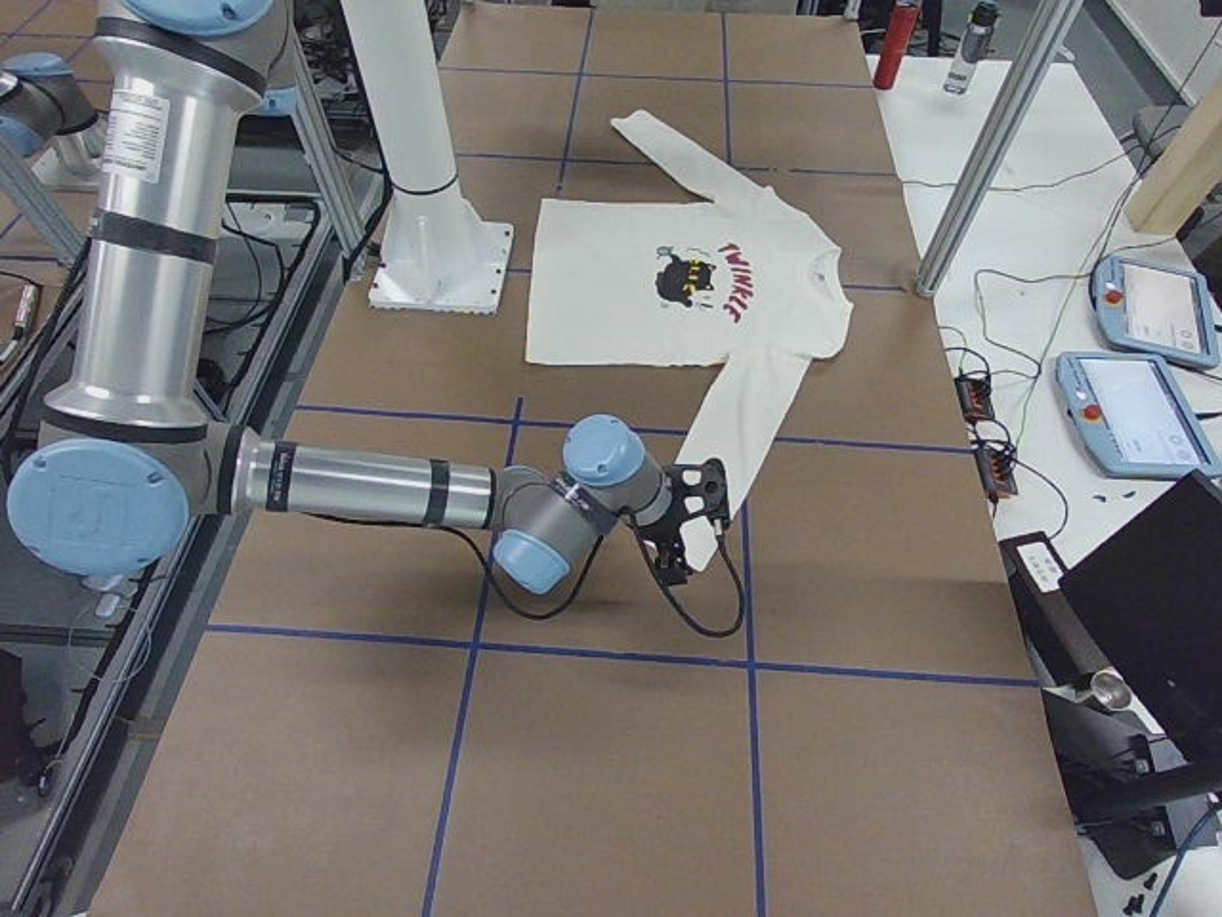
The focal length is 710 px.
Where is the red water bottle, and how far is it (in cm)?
(900, 31), 196.9 cm
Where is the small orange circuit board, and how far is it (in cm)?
(972, 390), 138.1 cm
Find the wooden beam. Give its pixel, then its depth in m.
(1186, 174), 1.595 m
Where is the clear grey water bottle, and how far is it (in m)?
(976, 37), 1.975 m
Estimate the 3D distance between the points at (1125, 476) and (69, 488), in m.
1.567
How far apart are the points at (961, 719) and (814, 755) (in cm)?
21.5
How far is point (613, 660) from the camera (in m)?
1.009
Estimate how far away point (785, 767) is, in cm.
92.9
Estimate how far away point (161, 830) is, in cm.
88.8
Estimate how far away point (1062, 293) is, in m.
1.588
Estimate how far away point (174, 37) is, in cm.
50.9
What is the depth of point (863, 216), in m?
1.587
